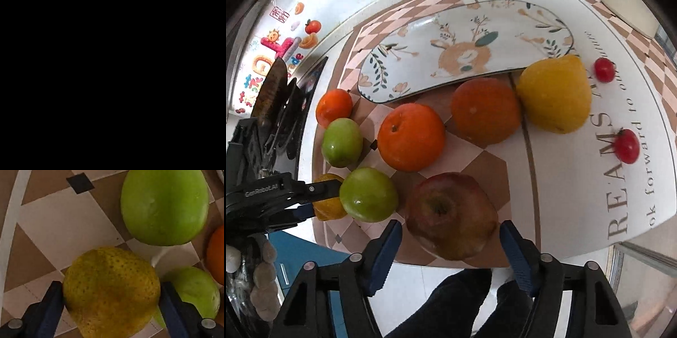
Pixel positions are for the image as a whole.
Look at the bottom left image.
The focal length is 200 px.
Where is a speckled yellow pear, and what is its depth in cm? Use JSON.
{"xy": [110, 295], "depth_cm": 8.9}
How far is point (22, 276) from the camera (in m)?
0.122
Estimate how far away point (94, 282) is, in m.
0.093
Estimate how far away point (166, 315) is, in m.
0.094
